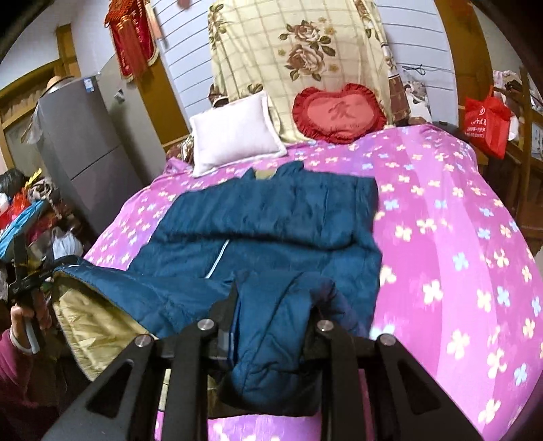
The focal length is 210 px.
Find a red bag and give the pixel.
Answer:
(485, 121)

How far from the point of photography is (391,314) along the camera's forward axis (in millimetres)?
226

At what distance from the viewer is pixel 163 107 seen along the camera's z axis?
1.210m

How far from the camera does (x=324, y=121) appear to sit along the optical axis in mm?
845

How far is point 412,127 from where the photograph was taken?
0.667m

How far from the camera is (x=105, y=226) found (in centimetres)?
123.8

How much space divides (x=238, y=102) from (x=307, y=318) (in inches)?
41.66

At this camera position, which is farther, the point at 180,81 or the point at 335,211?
the point at 180,81

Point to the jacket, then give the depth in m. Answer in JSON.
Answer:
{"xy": [271, 217], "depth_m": 0.359}

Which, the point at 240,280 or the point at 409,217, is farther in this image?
the point at 409,217

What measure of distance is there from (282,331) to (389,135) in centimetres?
91.6

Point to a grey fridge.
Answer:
[85, 159]

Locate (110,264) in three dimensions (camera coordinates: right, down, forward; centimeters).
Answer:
(-49.6, 10.6, 54.3)

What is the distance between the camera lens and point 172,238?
468 mm

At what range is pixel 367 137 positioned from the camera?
74.5 centimetres

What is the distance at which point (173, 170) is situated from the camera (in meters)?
1.043

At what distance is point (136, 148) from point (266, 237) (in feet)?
6.219

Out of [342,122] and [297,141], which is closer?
[342,122]

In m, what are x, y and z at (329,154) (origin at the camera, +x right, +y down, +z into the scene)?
(0.238, -0.276, 0.678)
